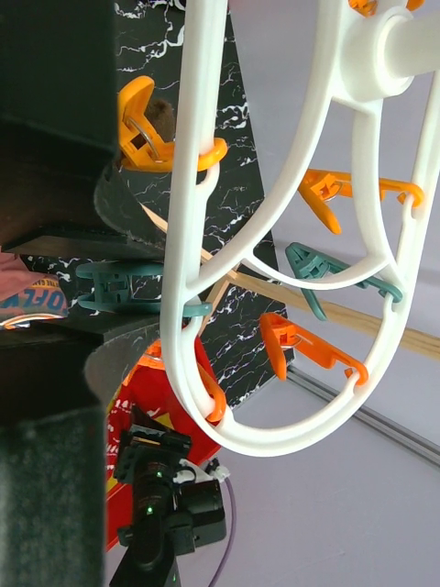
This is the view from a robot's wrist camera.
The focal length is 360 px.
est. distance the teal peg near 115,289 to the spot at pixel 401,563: 693 millimetres.
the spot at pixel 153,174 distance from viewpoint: 573 millimetres.
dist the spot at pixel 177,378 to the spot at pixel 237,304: 641 millimetres.
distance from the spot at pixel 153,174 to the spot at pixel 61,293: 240 millimetres.
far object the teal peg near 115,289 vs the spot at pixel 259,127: The spot at pixel 259,127.
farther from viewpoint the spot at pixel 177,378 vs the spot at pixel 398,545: The spot at pixel 398,545.
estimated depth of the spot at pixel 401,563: 561 millimetres.
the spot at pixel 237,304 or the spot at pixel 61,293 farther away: The spot at pixel 237,304.
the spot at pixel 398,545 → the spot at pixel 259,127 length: 755 millimetres.
